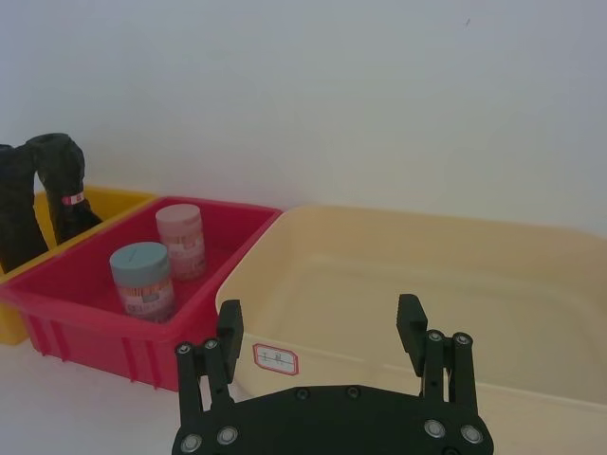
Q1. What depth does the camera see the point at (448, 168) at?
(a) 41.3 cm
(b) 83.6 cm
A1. (a)

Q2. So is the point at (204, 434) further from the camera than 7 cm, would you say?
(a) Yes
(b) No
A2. (a)

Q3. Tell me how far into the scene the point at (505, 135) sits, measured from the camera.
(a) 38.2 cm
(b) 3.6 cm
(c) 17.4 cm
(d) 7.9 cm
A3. (a)

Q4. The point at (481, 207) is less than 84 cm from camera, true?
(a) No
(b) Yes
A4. (b)

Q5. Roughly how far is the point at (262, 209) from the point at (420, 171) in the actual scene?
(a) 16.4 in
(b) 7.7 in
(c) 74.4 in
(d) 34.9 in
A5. (b)

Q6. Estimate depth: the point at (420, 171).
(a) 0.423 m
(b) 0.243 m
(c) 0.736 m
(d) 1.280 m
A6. (a)

